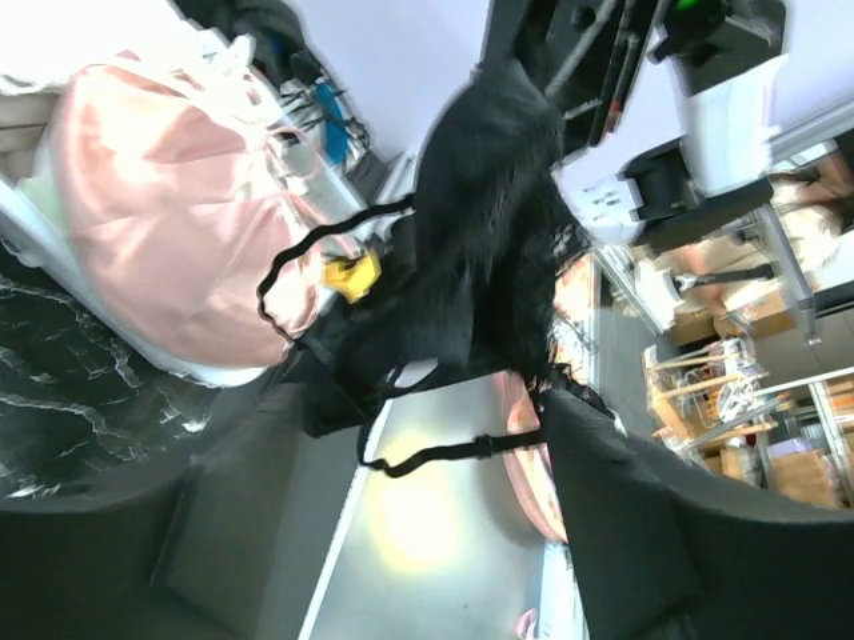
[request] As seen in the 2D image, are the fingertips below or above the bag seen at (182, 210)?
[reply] below
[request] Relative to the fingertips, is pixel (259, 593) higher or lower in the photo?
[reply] lower
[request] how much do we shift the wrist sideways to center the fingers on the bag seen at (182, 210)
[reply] left 15.4 cm
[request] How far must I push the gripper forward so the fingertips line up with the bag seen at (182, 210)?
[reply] 18.2 cm
